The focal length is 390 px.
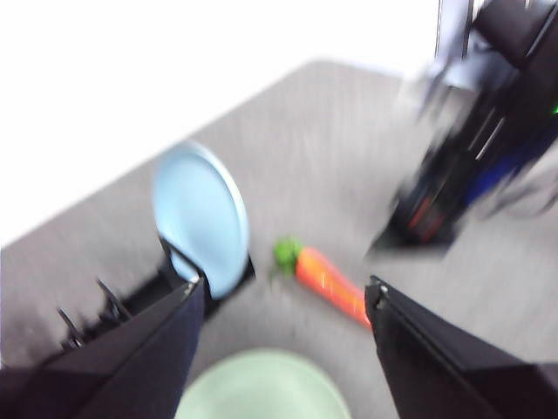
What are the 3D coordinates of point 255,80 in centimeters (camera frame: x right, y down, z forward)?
(-7.5, -32.9, 100.8)

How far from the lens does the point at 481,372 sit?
73 millimetres

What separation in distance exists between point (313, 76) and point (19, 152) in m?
0.651

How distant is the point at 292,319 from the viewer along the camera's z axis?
0.520 metres

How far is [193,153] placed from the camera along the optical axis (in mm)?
520

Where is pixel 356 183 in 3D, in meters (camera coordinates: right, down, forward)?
(0.123, -0.046, 0.688)

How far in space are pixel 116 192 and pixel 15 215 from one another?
0.175 meters

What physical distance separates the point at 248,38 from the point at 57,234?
0.597 m

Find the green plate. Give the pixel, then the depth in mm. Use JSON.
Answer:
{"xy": [262, 388], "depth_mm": 462}

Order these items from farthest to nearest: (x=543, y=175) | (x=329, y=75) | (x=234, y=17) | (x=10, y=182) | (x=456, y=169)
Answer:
(x=329, y=75)
(x=234, y=17)
(x=10, y=182)
(x=543, y=175)
(x=456, y=169)

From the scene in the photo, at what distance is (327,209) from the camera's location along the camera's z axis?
2.150ft

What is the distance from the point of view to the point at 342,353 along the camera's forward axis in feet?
1.568

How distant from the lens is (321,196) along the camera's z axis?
26.76 inches

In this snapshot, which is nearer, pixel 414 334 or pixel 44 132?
pixel 414 334

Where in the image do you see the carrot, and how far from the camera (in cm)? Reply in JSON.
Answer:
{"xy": [331, 281], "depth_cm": 52.1}

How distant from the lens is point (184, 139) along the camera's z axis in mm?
889

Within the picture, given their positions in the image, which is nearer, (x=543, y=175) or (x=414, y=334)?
(x=414, y=334)

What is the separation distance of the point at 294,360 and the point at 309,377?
0.088 ft

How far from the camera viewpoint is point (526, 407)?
0.200 feet
